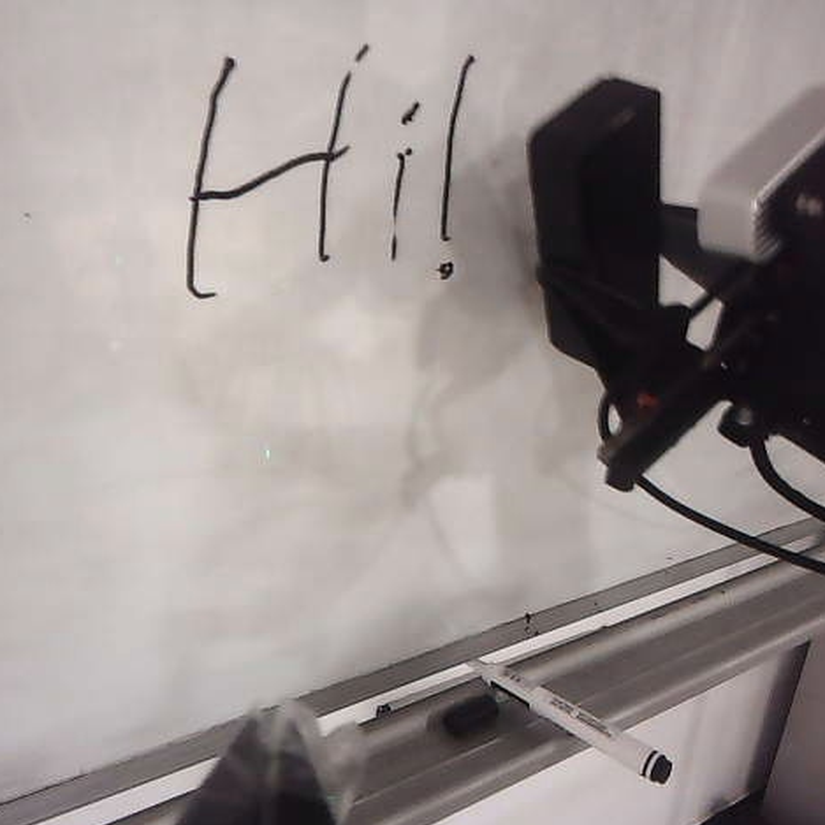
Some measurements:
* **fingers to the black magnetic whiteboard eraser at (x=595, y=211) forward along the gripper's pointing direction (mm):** 243
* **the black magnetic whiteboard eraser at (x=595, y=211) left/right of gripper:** right
